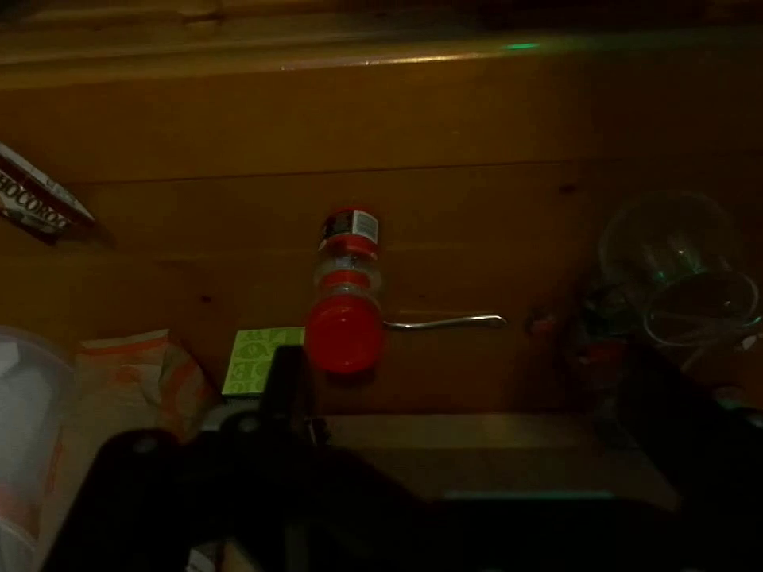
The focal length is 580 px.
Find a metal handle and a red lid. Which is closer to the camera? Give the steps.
Metal handle: pixel (492, 320), depth ~ 54.7 cm
Red lid: pixel (343, 342), depth ~ 37.6 cm
Compare the depths: 37.6 < 54.7
Closer to the camera: red lid
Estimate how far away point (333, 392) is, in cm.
62.9
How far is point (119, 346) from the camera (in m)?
0.564
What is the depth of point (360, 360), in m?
0.382
